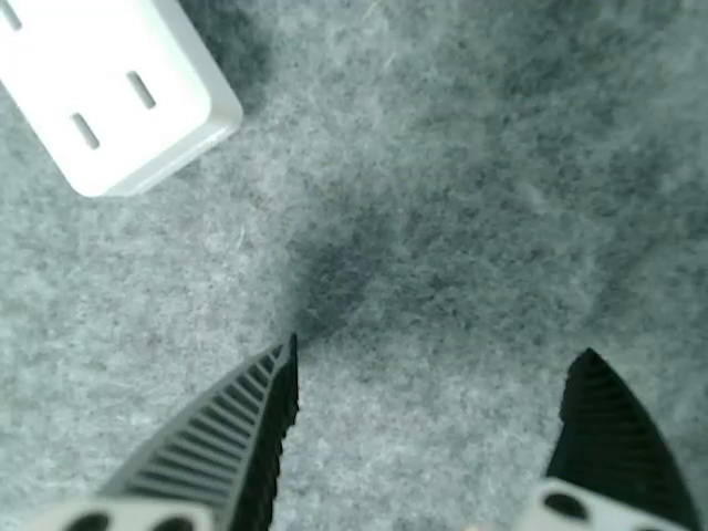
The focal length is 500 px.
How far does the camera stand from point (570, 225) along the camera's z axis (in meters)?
0.135

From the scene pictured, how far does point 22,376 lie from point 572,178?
0.558 feet

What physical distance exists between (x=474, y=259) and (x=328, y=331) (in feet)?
0.153

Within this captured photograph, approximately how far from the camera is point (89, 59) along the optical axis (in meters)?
0.098

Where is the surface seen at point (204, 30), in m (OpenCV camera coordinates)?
(-0.032, -0.055, 0.119)

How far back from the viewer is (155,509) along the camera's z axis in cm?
7.3

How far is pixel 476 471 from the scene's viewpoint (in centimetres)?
16.9

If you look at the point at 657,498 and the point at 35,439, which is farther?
the point at 35,439

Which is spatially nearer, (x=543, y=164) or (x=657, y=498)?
(x=657, y=498)

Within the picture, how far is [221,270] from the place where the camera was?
14.2 centimetres

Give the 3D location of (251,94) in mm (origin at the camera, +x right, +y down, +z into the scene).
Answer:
(-22, -41, 124)

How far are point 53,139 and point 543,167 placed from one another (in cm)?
11.4

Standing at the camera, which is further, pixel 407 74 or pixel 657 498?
pixel 407 74

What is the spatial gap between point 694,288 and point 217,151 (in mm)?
135

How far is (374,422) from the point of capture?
16.1 centimetres

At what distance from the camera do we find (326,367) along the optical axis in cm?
15.3

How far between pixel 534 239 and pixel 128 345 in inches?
4.77

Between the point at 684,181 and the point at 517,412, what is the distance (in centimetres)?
8.1

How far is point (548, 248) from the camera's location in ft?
0.451

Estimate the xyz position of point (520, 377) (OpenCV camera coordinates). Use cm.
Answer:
(5.4, 3.5, 15.4)

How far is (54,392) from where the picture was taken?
0.518 feet
